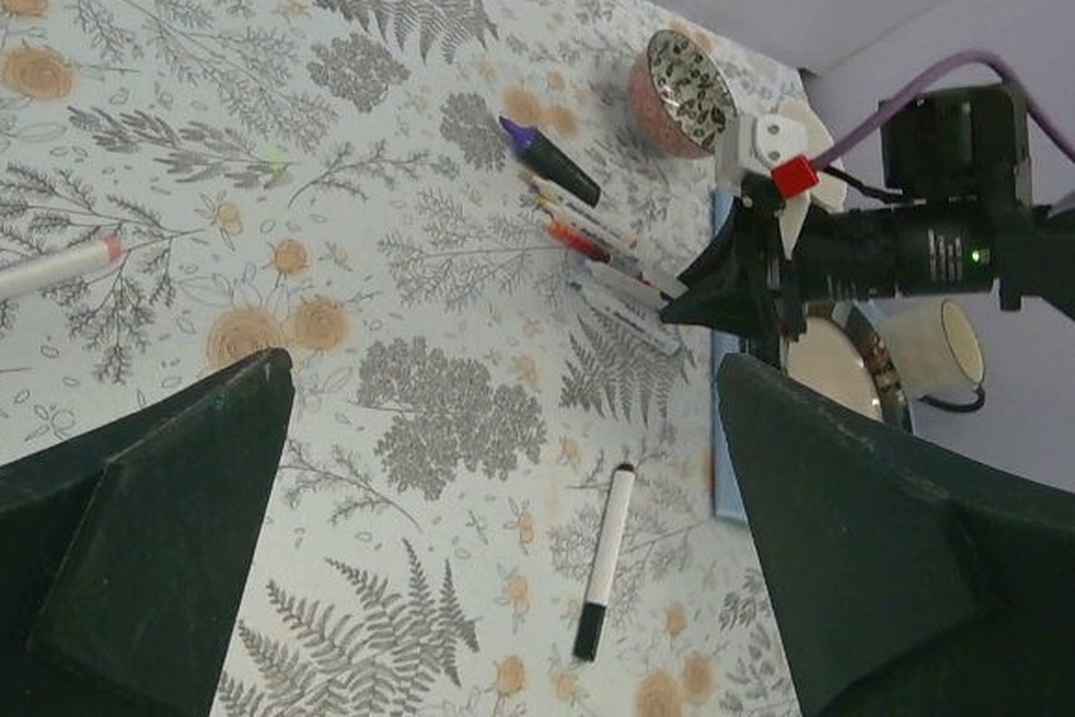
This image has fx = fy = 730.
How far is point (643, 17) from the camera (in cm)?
72.0
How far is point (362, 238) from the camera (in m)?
0.42
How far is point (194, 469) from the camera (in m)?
0.10
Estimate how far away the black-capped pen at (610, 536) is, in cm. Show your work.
Real size: about 12.4 cm
Edges: (583, 660), (627, 463)
Size in the image = sqrt((627 - 583)^2 + (660 - 463)^2) = 202 px
Distance from the camera = focal length * real size / size in the image = 730 * 12.4 / 202 = 44.8 cm
